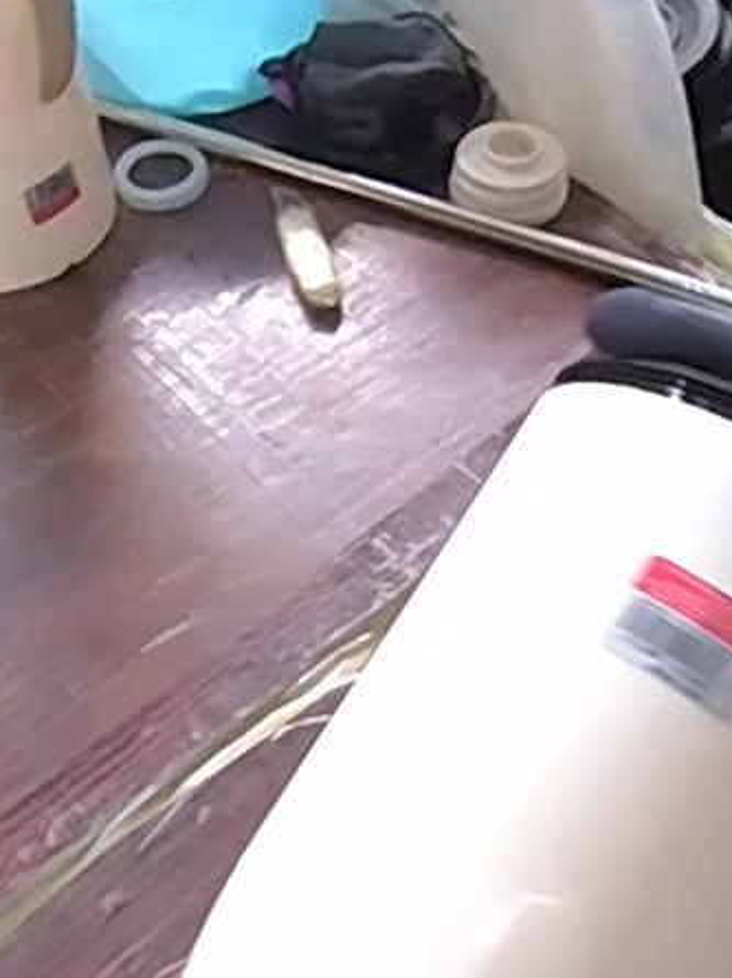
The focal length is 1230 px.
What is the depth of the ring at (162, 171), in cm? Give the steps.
Endpoints: (113, 174), (211, 174)
True size ~ 5.9 cm
Size in the image = 211 - 113 = 98 px
Depth = focal length * true size / size in the image = 1230 * 5.9 / 98 = 74.1 cm
